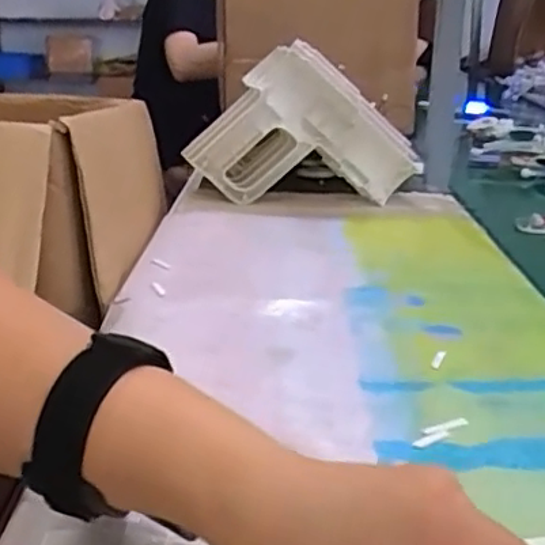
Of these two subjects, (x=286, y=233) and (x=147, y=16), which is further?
(x=147, y=16)

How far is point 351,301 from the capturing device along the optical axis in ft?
2.04

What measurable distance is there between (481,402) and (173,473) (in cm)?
25.9

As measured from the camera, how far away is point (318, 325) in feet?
1.90

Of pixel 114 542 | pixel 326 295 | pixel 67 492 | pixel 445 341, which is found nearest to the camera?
pixel 67 492

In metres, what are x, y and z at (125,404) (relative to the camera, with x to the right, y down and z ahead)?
(-0.053, 0.048, 0.281)

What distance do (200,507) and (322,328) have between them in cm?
32.0

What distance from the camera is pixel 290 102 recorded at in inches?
34.73

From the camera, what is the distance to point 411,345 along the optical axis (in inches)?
21.73

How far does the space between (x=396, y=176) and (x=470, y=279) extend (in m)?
0.25

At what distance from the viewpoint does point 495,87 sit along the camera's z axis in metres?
2.11

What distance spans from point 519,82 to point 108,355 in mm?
1930

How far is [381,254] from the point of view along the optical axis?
28.56 inches

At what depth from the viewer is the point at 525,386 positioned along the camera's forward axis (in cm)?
48.6

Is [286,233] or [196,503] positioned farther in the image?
[286,233]

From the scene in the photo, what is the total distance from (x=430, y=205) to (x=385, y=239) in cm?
15.9

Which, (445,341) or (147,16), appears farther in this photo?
(147,16)

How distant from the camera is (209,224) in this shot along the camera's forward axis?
829 mm

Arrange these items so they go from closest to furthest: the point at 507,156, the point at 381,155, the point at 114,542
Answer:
the point at 114,542 < the point at 381,155 < the point at 507,156

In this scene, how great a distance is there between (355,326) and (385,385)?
94 millimetres

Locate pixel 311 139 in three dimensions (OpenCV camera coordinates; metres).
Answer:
(0.046, -0.155, 0.883)

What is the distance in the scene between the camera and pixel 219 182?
0.91 meters

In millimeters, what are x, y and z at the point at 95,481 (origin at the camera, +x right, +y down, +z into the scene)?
(-64, 75, 281)
